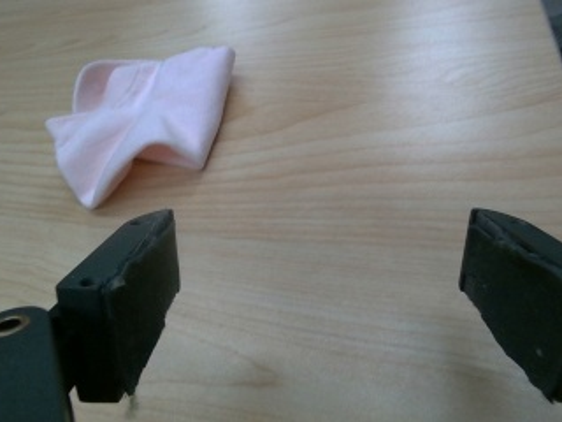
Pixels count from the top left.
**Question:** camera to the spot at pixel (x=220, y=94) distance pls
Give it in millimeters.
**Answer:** 199 mm

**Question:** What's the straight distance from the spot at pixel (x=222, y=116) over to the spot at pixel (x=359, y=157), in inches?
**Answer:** 3.2 in

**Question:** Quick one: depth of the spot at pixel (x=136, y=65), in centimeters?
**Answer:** 22.4 cm

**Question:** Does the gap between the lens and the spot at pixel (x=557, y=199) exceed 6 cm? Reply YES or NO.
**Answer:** YES

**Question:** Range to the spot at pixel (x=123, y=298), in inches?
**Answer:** 2.7 in

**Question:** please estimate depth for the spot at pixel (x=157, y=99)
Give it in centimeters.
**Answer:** 19.8 cm

